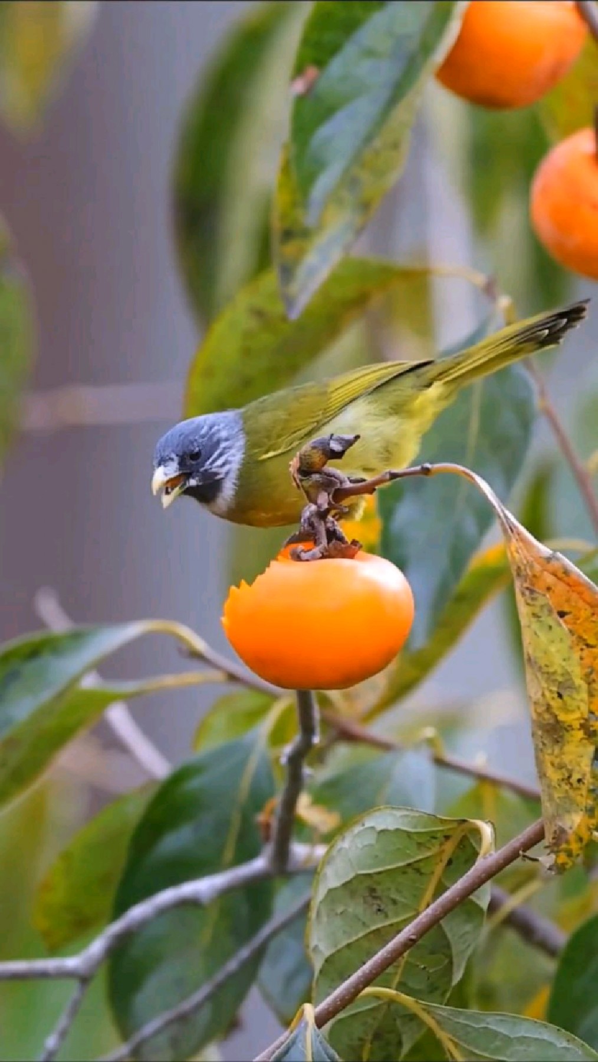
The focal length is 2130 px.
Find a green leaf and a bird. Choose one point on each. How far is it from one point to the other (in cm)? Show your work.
Green leaf: pixel (448, 501), depth ≈ 95.4 cm
Bird: pixel (321, 408), depth ≈ 102.9 cm
Offset in the image plane ≈ 7.3 cm
Depth offset = 102.9 - 95.4 = 7.5 cm
Straight-line distance = sqrt(offset in the image plane^2 + depth offset^2) = sqrt(7.3^2 + 7.5^2) = 10.5 cm
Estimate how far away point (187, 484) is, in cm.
98.9
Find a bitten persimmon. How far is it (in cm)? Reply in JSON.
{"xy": [320, 619], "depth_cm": 74.1}
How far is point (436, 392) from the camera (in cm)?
100.4
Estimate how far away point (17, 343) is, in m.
1.28
